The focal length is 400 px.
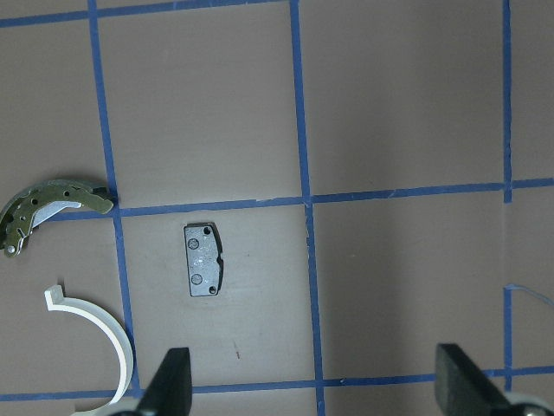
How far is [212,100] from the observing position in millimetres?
480

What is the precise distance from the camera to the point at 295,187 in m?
0.490

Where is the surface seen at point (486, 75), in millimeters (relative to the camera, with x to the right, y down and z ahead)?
(243, -156, 469)

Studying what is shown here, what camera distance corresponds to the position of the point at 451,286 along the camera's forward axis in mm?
499

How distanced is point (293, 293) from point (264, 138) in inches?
7.70

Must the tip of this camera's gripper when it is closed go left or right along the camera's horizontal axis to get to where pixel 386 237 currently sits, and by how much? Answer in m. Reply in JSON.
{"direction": "right", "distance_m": 0.119}

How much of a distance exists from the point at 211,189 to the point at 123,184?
0.359 feet

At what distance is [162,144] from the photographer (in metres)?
0.488

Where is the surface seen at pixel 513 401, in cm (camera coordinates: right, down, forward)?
(30.1, 24.6, 51.3)

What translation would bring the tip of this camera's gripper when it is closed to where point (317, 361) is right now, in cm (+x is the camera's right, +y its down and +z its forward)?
(3.6, 13.8, 35.4)

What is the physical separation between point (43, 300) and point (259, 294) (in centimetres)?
27.8

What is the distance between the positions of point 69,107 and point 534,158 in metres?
0.562

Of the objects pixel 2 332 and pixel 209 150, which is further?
pixel 2 332

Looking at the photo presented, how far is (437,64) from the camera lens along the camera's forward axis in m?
0.469

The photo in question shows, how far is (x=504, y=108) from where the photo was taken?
473mm

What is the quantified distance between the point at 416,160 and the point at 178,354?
0.413 metres

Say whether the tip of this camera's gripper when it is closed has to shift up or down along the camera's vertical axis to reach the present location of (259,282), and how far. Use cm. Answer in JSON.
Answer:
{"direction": "down", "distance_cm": 3.5}

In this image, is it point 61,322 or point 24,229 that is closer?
point 24,229

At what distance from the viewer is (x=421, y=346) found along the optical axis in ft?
1.669

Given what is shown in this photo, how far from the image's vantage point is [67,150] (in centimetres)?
49.2

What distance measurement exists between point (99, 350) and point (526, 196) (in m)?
0.570

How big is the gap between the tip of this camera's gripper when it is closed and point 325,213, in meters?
0.339

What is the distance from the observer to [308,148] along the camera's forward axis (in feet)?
1.588

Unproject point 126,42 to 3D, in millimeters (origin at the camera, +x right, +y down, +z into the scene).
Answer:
(-181, -198, 475)
